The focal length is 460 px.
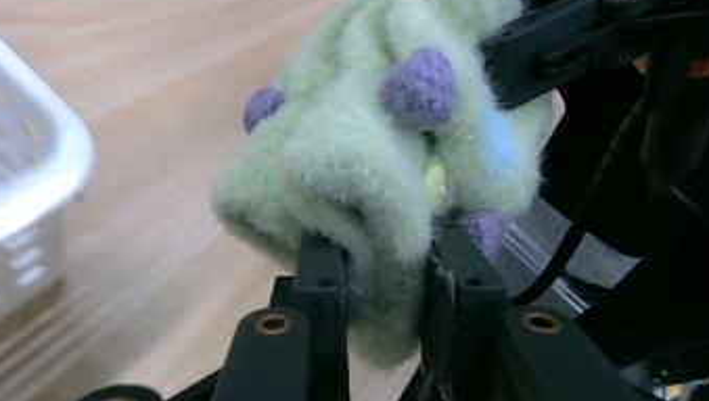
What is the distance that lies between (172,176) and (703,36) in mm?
199

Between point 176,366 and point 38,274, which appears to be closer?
point 38,274

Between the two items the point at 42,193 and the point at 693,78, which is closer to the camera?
the point at 42,193

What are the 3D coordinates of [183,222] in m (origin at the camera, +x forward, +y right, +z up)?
(0.200, -0.077, -0.010)

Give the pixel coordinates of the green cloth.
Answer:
(390, 168)

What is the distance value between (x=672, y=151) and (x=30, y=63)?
0.939 ft

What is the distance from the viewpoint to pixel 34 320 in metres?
0.15

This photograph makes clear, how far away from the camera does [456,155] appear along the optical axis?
0.09 meters

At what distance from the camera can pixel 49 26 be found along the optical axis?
0.22 meters

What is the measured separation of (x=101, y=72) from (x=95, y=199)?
74 millimetres

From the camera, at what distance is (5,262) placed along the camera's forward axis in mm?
122

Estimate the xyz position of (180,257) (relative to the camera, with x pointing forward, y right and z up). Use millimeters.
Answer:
(191, -74, -25)

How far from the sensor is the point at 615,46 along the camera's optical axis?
12.7 centimetres

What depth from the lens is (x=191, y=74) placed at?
0.814ft

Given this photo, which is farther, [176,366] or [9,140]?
[176,366]

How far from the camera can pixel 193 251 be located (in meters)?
0.20

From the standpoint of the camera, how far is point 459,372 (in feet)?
0.21

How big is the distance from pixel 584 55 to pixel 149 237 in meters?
0.17
